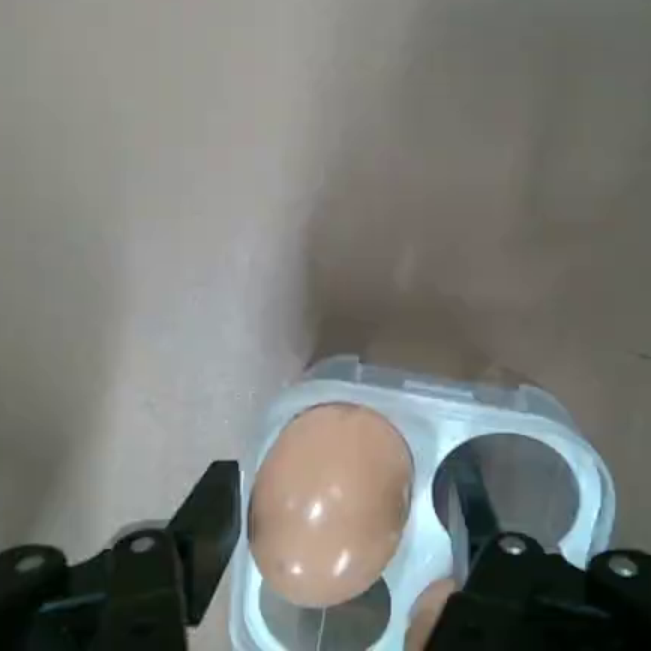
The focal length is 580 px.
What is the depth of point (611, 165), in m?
0.171
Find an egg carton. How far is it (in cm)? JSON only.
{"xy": [437, 411], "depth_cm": 15.7}
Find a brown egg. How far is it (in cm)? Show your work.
Location: (333, 482)
Endpoints: (304, 605), (354, 405)
Size in pixels = sqrt((354 - 304)^2 + (605 - 405)^2) = 206 px
Actual size ≈ 4.9 cm
Depth = focal length * actual size / size in pixels = 580 * 4.9 / 206 = 13.8 cm
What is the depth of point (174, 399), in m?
0.202
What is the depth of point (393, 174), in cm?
17.9
